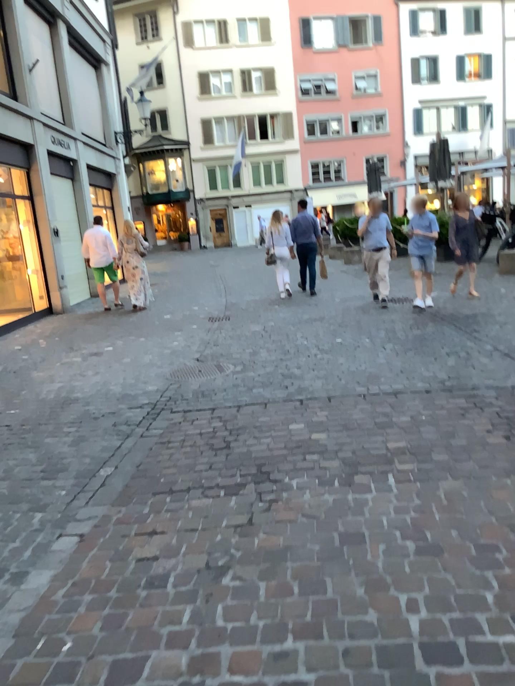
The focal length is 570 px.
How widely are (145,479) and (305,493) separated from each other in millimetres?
966

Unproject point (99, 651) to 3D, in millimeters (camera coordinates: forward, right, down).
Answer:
(1884, -520, 1045)

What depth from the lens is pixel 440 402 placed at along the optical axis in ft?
12.7

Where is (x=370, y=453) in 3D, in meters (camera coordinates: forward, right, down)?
(3.17, 0.63, 0.65)

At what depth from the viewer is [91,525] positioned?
276cm

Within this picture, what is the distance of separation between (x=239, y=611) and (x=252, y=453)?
1.42 metres

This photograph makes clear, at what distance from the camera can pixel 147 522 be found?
106 inches

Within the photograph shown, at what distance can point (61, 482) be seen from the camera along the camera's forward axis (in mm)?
3293

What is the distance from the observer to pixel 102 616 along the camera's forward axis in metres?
2.06

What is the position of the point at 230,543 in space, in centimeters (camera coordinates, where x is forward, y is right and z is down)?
(241, -11, 88)

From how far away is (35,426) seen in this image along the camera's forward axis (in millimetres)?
4297

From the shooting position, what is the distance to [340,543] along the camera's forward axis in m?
2.30

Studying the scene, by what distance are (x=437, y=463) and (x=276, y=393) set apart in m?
1.74

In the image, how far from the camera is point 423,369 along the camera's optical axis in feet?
15.2

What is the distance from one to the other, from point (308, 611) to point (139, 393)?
128 inches

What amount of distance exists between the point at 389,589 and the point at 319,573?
0.26 meters

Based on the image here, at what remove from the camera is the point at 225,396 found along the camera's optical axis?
4.57 metres

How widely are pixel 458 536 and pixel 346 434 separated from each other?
49.1 inches
